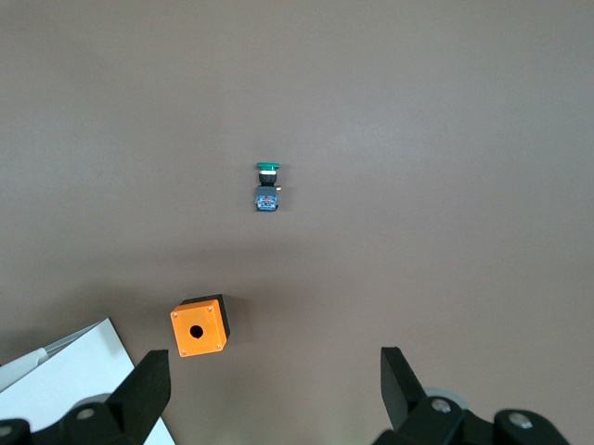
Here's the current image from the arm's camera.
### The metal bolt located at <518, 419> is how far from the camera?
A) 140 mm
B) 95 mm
B) 95 mm

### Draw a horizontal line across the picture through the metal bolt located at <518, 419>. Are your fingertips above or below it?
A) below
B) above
B) above

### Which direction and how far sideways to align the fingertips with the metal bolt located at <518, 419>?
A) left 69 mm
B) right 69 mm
B) right 69 mm

